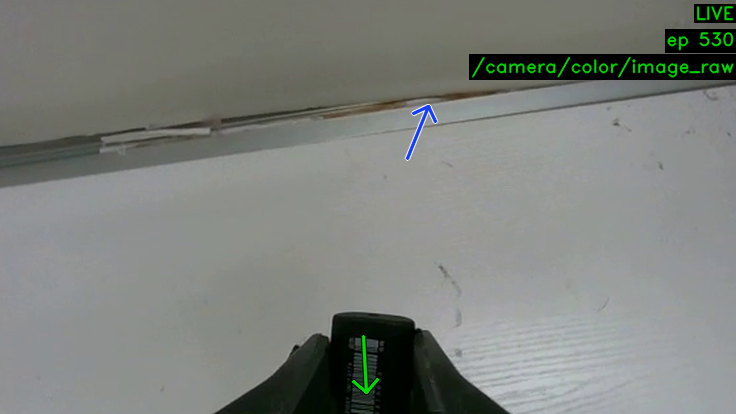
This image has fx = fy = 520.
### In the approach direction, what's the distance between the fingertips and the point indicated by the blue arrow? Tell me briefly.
Approx. 277 mm.

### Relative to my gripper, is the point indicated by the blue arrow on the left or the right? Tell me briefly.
Easy: right.

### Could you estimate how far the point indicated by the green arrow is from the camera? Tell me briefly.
130 mm.

